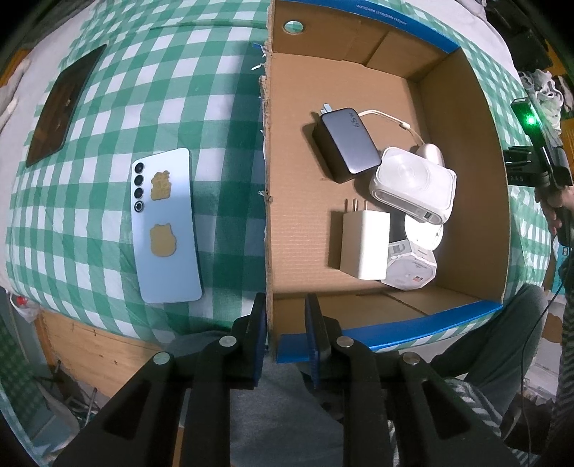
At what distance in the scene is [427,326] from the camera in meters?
0.128

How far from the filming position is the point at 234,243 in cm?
21.5

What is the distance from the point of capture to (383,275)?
17.9 cm

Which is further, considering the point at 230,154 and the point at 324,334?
the point at 230,154

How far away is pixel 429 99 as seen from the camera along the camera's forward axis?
213mm

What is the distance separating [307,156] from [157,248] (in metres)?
0.183

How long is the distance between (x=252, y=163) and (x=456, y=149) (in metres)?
0.243

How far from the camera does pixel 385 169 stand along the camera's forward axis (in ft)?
0.627

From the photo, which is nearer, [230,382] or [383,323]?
[230,382]

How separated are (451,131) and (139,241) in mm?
388

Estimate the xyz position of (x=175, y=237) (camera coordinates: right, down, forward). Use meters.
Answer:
(-0.111, -0.004, 0.205)

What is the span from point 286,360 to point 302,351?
11mm

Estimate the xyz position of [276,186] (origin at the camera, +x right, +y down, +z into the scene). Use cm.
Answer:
(-0.9, -5.5, 21.4)

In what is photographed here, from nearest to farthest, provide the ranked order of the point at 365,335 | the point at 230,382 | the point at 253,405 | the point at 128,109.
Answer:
1. the point at 230,382
2. the point at 365,335
3. the point at 253,405
4. the point at 128,109

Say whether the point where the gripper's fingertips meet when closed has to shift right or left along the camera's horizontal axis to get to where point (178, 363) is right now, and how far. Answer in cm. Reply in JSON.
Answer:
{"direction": "left", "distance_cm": 4.0}

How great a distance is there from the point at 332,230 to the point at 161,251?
178 millimetres

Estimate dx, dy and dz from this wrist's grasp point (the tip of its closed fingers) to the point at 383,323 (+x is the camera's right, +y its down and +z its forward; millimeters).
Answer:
(71, 24, 10)

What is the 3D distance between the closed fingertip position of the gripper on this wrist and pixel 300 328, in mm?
33

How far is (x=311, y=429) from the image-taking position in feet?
0.536

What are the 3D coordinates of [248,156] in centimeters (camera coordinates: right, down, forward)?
(-3.7, -8.7, 21.2)

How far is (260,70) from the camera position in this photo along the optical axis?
206 mm

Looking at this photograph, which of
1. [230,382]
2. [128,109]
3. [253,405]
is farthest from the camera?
[128,109]

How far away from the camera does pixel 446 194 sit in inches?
6.79

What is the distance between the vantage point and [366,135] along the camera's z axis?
184 millimetres

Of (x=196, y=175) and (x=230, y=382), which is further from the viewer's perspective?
(x=196, y=175)

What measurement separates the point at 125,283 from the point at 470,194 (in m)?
0.405

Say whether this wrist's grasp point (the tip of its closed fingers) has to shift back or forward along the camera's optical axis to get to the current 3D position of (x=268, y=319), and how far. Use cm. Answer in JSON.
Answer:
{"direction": "back", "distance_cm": 2.2}
